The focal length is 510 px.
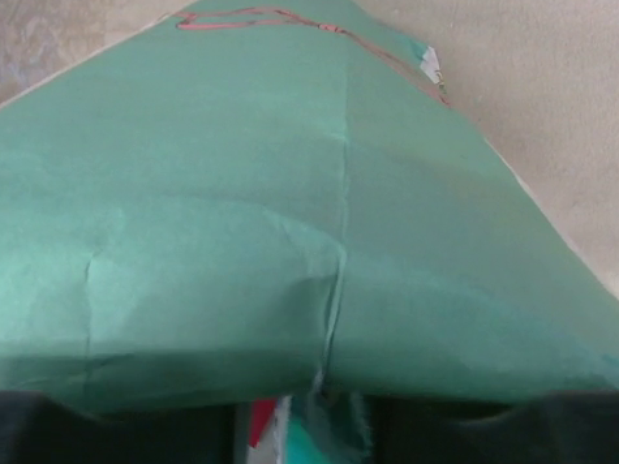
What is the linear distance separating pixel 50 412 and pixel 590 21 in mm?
263

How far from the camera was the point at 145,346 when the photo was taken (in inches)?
2.32

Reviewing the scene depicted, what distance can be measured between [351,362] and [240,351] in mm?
14

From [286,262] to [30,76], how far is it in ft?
1.206

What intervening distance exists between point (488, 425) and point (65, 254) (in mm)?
53

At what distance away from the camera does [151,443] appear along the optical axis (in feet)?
0.148

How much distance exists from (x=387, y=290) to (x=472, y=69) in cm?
21.5

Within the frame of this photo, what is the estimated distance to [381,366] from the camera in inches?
2.54

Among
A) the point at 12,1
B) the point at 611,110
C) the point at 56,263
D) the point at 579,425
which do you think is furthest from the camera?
the point at 12,1

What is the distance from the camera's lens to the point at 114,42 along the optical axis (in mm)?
326

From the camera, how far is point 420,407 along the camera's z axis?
0.227 feet

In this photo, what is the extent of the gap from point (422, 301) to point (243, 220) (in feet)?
0.087

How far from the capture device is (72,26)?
0.333 metres

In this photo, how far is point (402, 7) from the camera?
25.6 cm

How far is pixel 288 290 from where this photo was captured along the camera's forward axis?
6.6cm

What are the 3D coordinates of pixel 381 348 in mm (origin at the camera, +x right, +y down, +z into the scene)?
(9, 15, 64)

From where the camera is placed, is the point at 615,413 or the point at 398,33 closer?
the point at 615,413

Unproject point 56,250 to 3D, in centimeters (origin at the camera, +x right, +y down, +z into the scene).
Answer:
(-3.2, 0.2, 6.4)

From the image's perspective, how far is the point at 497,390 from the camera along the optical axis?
64 mm

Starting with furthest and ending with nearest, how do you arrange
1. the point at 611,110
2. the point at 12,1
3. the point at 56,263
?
the point at 12,1
the point at 611,110
the point at 56,263

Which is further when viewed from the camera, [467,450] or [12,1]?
[12,1]

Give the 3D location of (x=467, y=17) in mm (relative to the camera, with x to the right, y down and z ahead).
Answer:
(75, -102, 246)

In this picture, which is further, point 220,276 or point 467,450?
point 220,276
